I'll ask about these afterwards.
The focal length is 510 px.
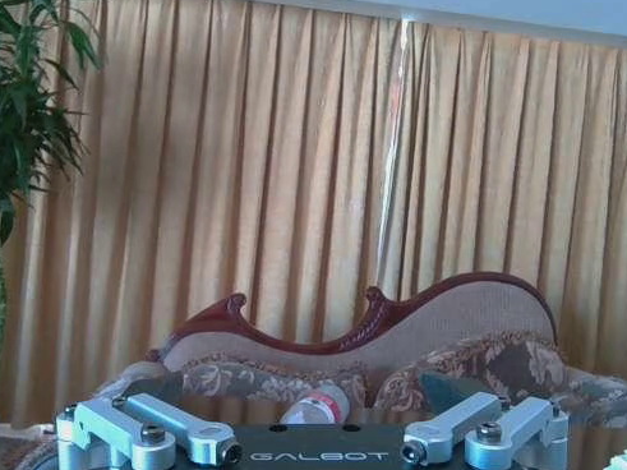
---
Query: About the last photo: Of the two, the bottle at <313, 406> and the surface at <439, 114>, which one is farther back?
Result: The surface at <439, 114>
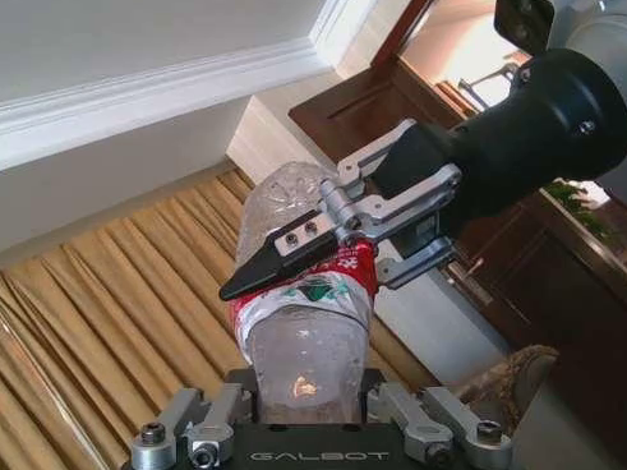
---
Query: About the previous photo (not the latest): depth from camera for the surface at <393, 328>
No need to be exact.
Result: 2.1 metres
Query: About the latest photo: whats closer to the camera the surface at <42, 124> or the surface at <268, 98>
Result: The surface at <42, 124>
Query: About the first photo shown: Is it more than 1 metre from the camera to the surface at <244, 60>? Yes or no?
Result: Yes
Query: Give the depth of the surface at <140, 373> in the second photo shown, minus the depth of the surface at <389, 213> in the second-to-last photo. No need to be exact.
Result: -0.4 metres
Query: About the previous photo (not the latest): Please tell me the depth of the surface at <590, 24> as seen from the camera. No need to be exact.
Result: 2.5 metres
